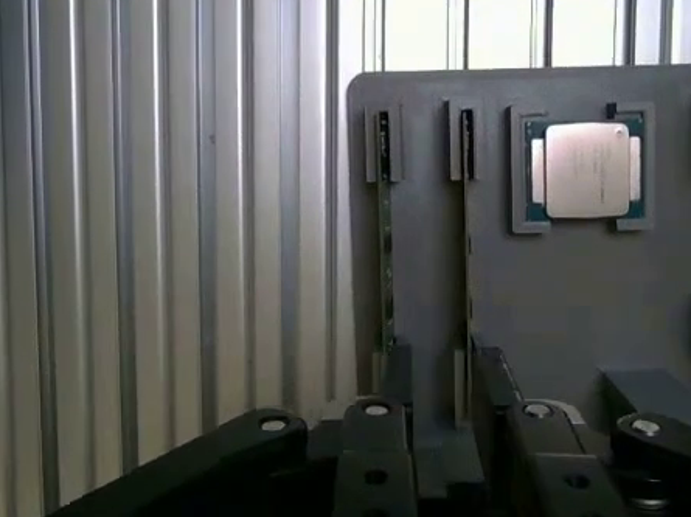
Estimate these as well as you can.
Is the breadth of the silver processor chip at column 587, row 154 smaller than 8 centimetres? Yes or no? yes
